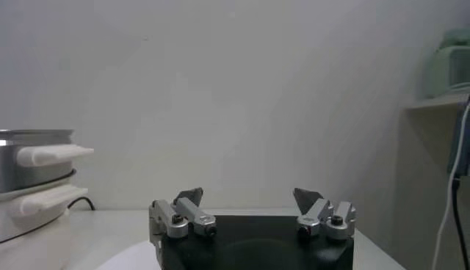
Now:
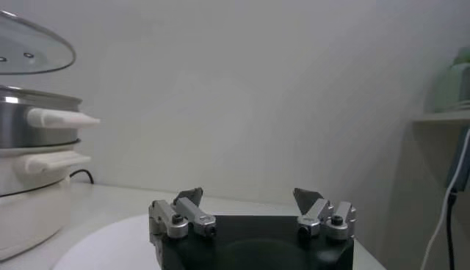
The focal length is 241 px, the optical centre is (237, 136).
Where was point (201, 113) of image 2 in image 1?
[196, 126]
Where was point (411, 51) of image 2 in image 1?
[397, 41]
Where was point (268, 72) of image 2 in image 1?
[258, 77]
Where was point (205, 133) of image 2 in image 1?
[202, 145]
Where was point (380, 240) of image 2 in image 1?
[389, 232]
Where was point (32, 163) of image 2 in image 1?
[27, 205]
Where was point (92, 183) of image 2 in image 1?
[93, 209]
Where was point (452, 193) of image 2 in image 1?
[455, 179]
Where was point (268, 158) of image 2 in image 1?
[268, 164]
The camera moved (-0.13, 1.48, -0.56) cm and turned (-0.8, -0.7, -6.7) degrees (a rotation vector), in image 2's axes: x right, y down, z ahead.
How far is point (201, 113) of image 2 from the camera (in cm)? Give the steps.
In image 1: (196, 126)
Lens distortion: small
Without the rotation = (196, 126) rotated by (0.8, 0.7, 6.7) degrees = (201, 118)
Shift in y = 118 - 113 = 5 px, too small to triangulate
Estimated depth ~ 66.1 cm
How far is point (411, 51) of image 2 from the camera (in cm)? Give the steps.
In image 1: (397, 41)
Lens distortion: small
Without the rotation = (397, 41) rotated by (0.8, 0.7, 6.7) degrees = (412, 56)
Shift in y = 56 - 51 = 5 px, too small to triangulate
Estimated depth ~ 64.8 cm
